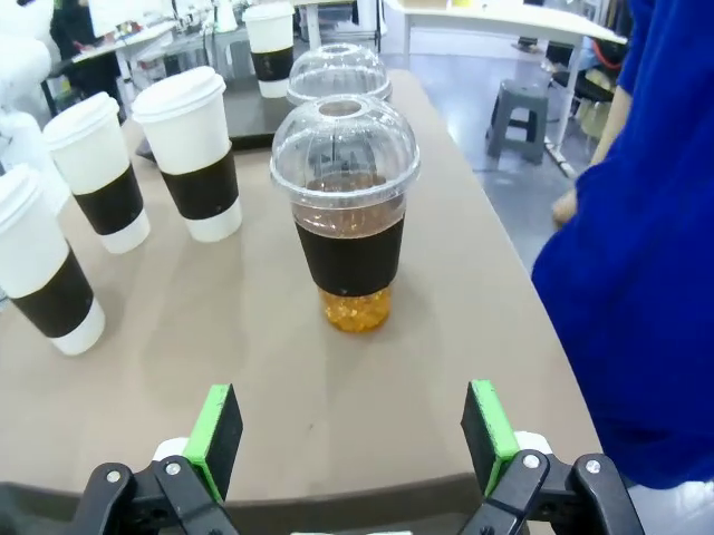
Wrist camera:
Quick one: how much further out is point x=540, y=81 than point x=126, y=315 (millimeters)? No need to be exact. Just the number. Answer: 2784
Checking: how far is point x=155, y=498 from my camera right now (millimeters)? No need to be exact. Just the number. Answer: 80
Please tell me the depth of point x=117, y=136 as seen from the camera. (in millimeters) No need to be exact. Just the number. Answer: 338
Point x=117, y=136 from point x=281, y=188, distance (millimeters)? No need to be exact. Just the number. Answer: 247
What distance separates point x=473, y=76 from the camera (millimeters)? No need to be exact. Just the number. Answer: 3176
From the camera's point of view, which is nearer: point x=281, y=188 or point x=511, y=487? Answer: point x=511, y=487
